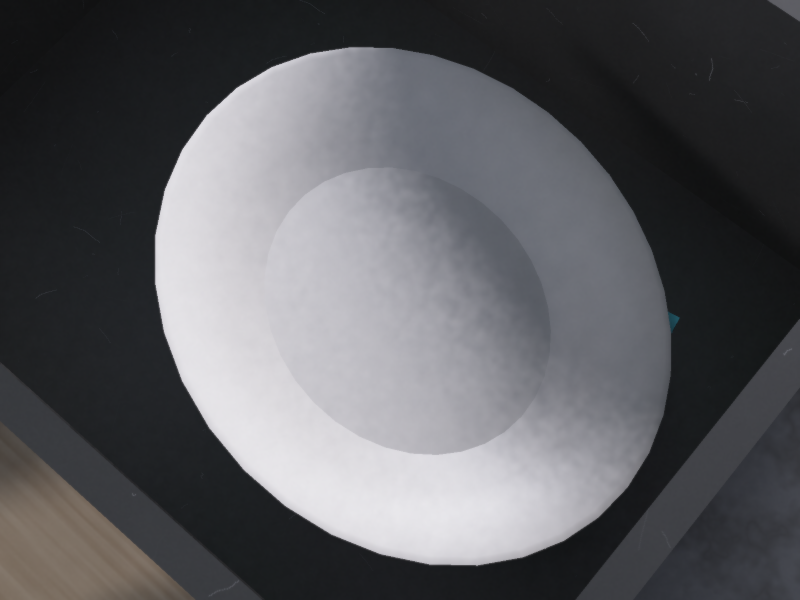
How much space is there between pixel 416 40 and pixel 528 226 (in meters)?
0.154

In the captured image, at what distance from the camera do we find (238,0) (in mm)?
675

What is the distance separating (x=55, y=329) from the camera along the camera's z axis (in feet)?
2.033

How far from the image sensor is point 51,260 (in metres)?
0.632

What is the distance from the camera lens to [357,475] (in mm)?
476

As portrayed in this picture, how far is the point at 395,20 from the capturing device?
0.668 m

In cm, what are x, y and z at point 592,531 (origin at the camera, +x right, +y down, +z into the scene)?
(8.4, 10.1, 57.8)

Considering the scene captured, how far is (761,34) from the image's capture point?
491 millimetres

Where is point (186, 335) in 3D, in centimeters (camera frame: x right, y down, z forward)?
(-7.5, 1.2, 46.2)

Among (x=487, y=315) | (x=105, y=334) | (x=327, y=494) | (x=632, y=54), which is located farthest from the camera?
(x=105, y=334)

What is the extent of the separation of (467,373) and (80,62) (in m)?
0.282

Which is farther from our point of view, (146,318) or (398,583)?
(146,318)

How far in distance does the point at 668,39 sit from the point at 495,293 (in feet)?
0.412

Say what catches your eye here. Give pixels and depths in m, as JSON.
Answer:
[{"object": "plate", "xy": [413, 306], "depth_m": 0.521}]

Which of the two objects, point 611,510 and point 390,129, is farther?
point 611,510

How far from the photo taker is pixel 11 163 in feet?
2.131

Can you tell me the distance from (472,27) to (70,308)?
0.785ft

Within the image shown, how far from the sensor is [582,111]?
0.644 metres
